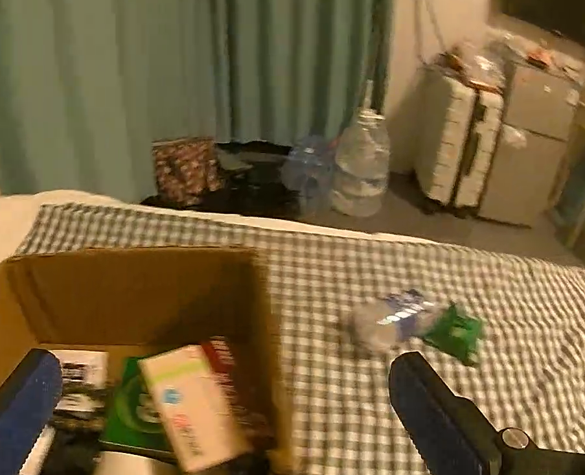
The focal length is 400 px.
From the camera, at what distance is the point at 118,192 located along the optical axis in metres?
1.201

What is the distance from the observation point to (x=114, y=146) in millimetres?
1126

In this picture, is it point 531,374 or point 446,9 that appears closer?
point 531,374

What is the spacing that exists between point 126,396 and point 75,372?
2.54 inches

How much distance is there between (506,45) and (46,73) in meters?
1.915

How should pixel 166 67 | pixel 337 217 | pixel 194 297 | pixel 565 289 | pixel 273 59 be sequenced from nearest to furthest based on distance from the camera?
pixel 194 297 < pixel 565 289 < pixel 166 67 < pixel 337 217 < pixel 273 59

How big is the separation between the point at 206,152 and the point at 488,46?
1.541 m

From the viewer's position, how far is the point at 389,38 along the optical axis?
179.5cm

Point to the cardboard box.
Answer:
[137,380]

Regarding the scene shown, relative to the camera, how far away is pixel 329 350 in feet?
1.549

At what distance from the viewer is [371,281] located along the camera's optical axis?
0.559 m

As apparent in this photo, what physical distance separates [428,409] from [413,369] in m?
0.013

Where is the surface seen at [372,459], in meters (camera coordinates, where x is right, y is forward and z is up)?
(0.092, 0.364, -0.227)

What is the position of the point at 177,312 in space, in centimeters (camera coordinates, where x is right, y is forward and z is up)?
(-12.3, 41.5, -8.1)

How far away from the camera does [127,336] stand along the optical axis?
0.427 metres

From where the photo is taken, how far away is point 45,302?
38.1 cm

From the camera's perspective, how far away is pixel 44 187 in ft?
2.770

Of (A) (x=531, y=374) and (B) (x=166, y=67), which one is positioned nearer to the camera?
(A) (x=531, y=374)
